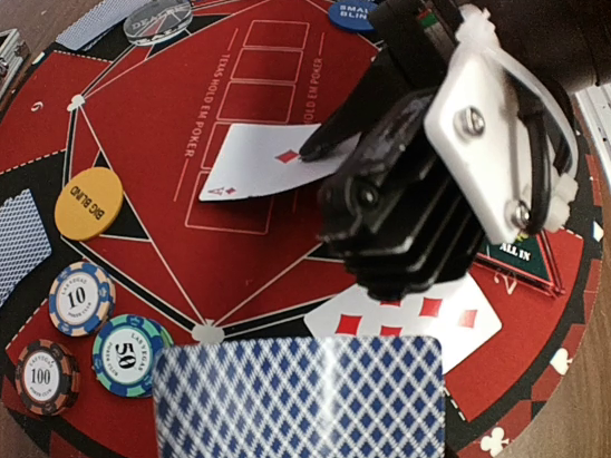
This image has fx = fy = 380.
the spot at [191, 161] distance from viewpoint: 21.4 cm
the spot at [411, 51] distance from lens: 11.6 cm
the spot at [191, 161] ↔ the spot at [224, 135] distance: 2.6 cm
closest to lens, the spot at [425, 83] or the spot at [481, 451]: the spot at [425, 83]
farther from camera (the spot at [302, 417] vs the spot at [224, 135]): the spot at [224, 135]
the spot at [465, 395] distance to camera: 15.8 cm
